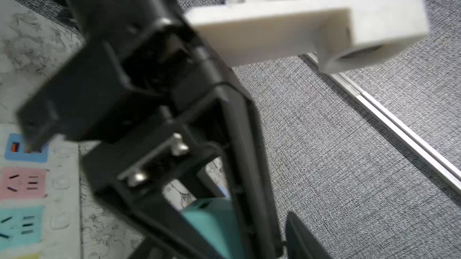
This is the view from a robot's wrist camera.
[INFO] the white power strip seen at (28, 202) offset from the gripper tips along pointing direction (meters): 0.069
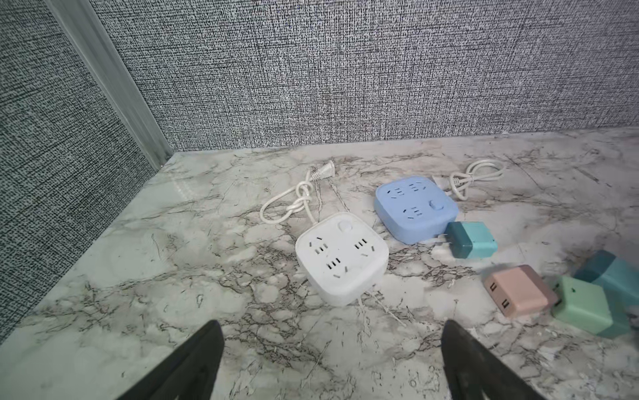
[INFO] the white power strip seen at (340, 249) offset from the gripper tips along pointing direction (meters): 0.160
